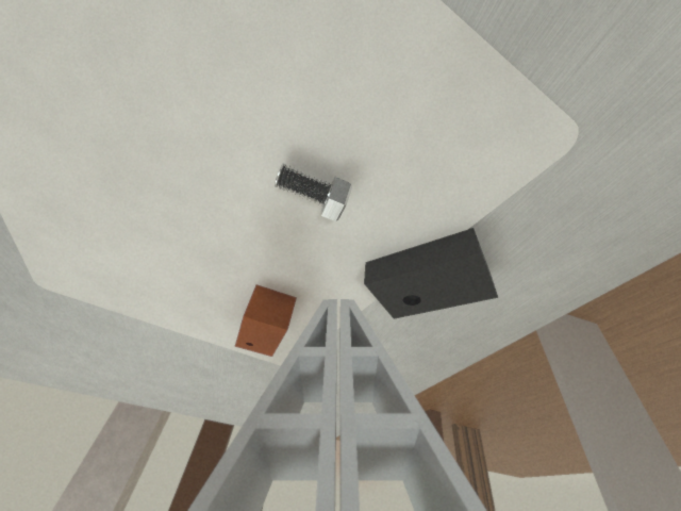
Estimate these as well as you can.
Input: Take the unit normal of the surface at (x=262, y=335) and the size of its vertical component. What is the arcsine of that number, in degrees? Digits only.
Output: 90
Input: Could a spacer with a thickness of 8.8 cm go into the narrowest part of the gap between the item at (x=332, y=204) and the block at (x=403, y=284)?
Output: nope
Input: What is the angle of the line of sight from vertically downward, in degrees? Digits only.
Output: 47
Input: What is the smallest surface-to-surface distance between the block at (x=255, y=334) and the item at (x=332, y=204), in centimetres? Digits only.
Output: 12.7
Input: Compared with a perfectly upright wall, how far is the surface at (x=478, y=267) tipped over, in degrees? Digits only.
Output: 90
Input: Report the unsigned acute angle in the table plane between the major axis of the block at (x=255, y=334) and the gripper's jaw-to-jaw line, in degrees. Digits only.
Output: 68
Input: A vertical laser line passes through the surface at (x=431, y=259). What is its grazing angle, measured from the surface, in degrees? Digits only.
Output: 1
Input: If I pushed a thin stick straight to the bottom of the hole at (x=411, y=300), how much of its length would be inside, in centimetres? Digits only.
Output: 0.6
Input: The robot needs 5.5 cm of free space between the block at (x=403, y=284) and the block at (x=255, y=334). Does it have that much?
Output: yep
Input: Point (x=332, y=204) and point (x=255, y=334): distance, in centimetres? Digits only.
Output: 17.6
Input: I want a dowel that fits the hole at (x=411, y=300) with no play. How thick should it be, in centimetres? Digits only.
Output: 1.5
